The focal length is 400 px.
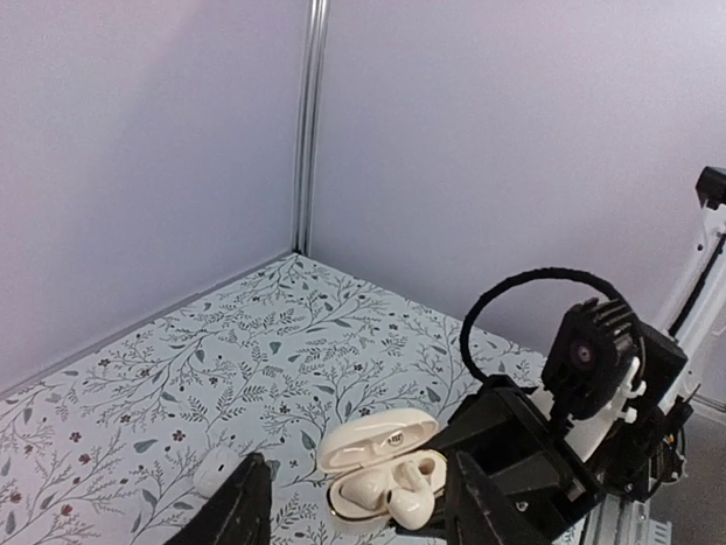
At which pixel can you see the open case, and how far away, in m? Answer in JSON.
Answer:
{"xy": [377, 444], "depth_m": 0.152}

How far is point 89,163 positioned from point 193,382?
13.64 inches

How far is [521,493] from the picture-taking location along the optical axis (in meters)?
0.152

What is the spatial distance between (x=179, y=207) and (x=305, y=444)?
1.443ft

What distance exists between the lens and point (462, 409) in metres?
0.236

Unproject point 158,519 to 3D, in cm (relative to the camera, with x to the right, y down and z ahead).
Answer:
(-21.2, 25.9, 32.3)

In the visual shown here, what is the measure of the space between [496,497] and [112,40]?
0.628 metres

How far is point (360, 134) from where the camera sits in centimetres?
78.2

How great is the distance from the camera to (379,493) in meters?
0.133

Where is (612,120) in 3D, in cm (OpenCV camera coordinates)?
(39.9, -24.1, 52.1)

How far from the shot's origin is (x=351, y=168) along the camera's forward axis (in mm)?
820

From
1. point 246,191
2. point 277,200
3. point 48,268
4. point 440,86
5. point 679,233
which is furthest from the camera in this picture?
point 277,200

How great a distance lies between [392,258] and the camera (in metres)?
0.840

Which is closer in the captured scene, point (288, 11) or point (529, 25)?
point (529, 25)

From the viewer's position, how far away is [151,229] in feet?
1.945

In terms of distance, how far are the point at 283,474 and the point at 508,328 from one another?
509 mm

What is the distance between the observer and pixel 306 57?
2.456ft

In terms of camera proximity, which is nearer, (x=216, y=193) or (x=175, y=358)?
(x=175, y=358)
